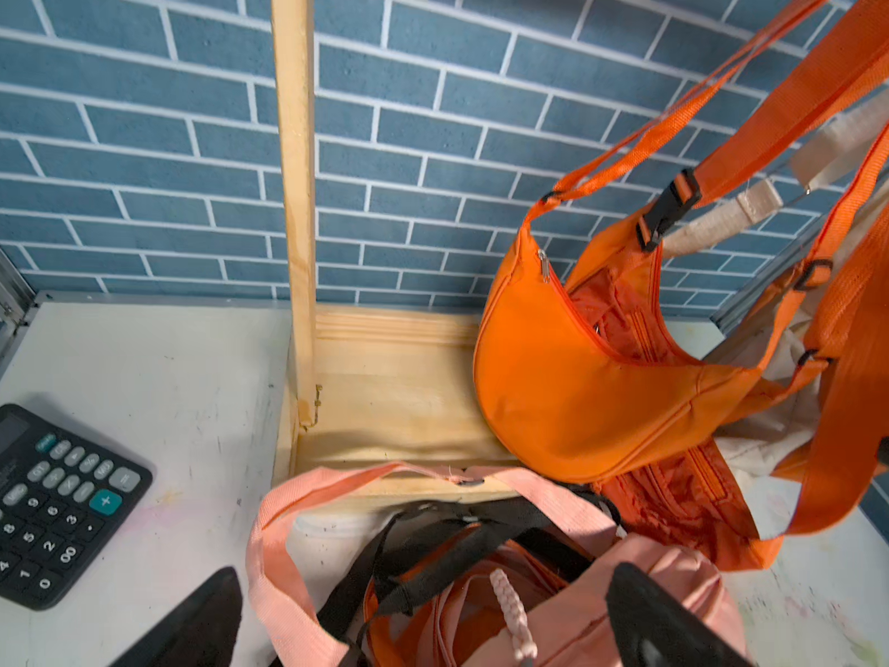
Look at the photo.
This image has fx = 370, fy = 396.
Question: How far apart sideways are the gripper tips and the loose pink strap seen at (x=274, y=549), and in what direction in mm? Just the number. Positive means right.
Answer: -109

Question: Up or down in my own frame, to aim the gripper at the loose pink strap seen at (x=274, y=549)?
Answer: down

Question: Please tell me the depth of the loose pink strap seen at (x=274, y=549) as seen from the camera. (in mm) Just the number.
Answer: 271

